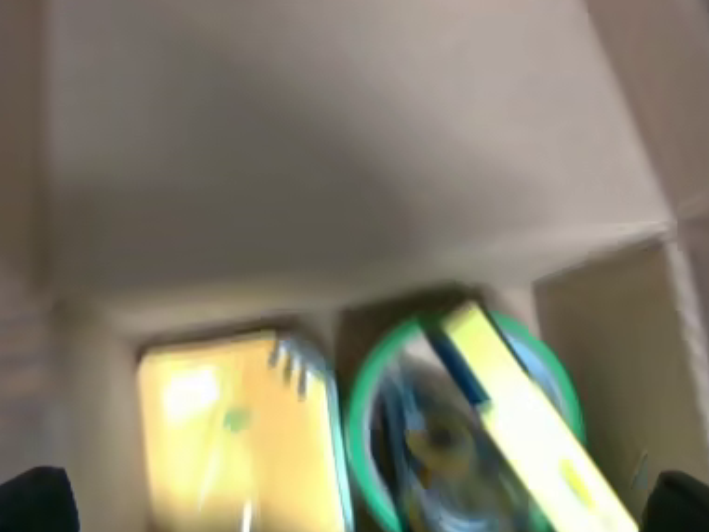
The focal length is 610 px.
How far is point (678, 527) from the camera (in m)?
0.085
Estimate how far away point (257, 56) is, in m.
0.196
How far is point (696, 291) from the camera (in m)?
0.309
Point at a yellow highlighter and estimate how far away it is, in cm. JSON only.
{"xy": [525, 426], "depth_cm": 21.2}
